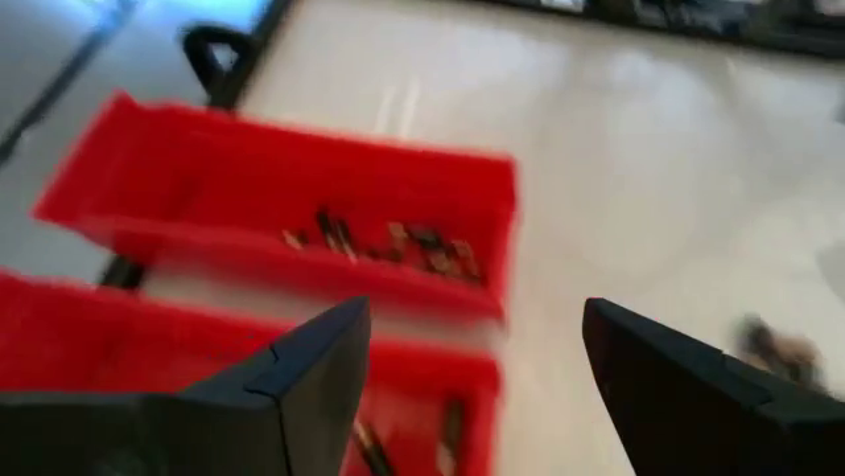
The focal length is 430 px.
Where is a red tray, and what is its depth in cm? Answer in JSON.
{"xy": [186, 183], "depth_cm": 35.8}
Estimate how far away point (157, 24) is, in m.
1.71
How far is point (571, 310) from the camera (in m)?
0.34
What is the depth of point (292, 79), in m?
0.44
